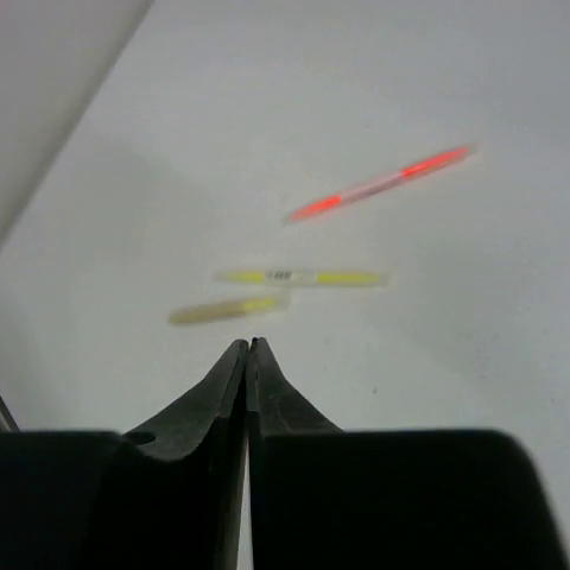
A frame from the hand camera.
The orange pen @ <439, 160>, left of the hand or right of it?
right

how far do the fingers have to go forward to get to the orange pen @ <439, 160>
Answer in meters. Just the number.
0.200

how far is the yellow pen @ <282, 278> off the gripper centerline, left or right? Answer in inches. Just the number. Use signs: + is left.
-0.7

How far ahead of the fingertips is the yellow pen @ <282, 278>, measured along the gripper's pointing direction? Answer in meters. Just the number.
0.160

